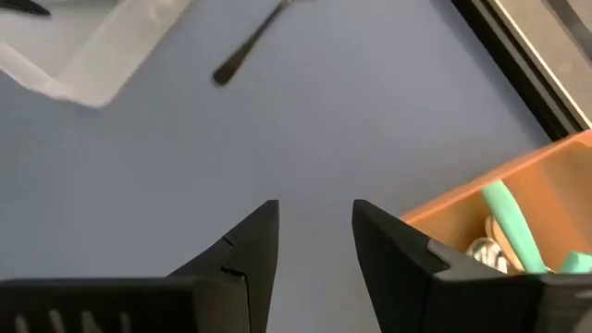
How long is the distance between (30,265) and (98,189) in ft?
0.280

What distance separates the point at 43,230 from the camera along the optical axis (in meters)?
0.265

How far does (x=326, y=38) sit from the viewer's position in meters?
0.293

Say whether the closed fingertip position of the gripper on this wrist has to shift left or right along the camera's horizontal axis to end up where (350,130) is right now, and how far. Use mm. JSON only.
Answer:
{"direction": "right", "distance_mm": 42}

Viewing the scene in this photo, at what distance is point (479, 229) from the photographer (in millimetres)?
260

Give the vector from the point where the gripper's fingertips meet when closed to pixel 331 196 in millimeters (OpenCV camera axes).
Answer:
(23, 8, 162)

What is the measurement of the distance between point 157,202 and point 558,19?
0.431 meters

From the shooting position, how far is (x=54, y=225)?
0.265 m

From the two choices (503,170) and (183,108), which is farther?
(183,108)

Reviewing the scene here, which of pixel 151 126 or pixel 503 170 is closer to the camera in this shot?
pixel 503 170

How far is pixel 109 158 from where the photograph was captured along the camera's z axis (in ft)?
0.900

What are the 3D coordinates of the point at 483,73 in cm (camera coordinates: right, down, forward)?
(18.3, -9.0, 28.8)

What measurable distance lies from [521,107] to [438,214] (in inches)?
5.27

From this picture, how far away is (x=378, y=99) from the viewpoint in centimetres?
28.4

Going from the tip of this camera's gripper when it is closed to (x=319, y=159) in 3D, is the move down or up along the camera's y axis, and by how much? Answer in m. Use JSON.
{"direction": "up", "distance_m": 0.025}

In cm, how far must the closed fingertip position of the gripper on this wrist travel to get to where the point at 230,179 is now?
17.7

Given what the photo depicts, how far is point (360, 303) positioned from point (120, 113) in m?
0.278

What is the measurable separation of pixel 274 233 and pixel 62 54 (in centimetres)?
32.4

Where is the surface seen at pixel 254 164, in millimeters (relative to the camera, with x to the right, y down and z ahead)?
(-36, -3, 275)

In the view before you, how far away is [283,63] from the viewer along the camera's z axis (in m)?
0.289

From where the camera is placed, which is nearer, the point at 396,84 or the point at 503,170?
the point at 503,170

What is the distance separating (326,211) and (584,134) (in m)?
0.199

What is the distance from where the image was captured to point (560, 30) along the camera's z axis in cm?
29.9

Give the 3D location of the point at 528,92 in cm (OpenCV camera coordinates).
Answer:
(21.9, -6.9, 27.8)

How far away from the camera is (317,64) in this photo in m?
0.289
